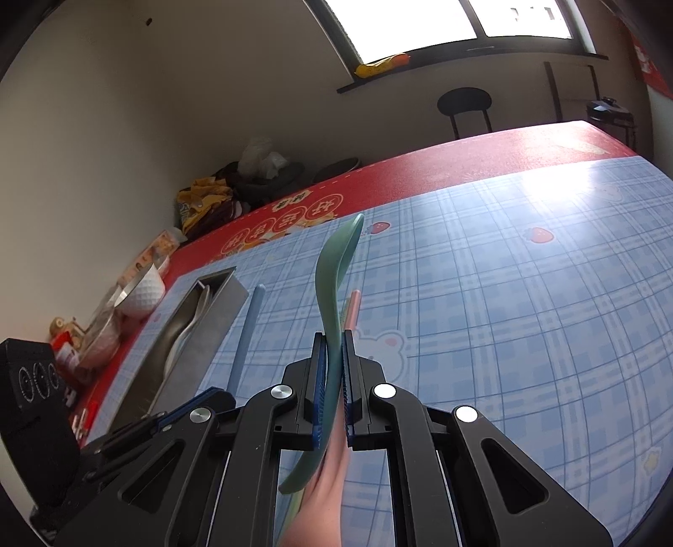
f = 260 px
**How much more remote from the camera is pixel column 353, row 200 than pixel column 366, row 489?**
11.2 inches

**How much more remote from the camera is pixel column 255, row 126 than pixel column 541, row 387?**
39.6 inches

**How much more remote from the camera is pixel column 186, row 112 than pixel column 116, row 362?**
25.4 inches

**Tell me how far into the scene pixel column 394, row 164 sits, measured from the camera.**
17.3 inches

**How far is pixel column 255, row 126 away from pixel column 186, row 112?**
17.6 inches

